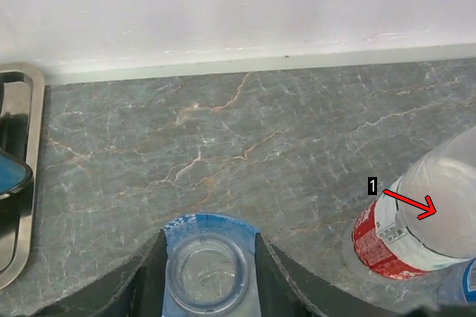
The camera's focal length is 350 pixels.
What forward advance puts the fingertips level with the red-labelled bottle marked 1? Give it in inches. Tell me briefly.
About 1.2 inches, forward only.

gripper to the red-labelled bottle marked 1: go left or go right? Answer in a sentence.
It's right for the red-labelled bottle marked 1.

